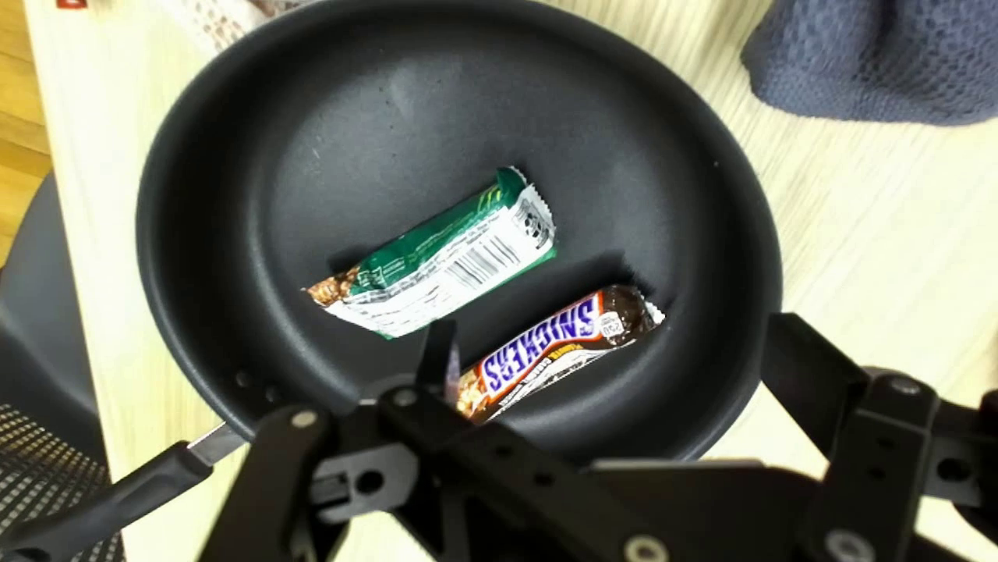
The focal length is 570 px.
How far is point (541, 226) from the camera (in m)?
0.268
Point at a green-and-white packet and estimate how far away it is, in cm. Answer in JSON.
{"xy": [443, 263], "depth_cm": 26.7}
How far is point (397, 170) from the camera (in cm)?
27.9
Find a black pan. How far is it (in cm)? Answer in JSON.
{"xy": [468, 101], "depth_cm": 25.9}
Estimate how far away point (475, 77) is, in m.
0.252
